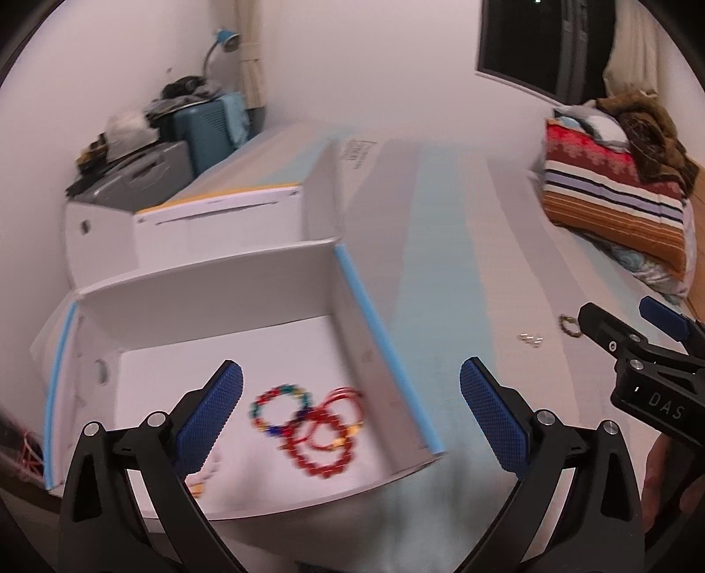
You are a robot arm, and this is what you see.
The surface at [342, 67] appears at a camera distance of 89.9 cm.
In this image, the depth of the surface at [338, 127] is roughly 107.0 cm.
Between the surface at [273, 123] and the surface at [303, 402], the object deeper in the scene is the surface at [273, 123].
When the surface at [373, 206] and the surface at [191, 224] are compared by camera distance, the farther is the surface at [373, 206].
The z-distance from the camera to the surface at [302, 262] is 28.9 cm.
The segment joining the surface at [273, 123] and the surface at [303, 402] has a length of 132.0 cm.
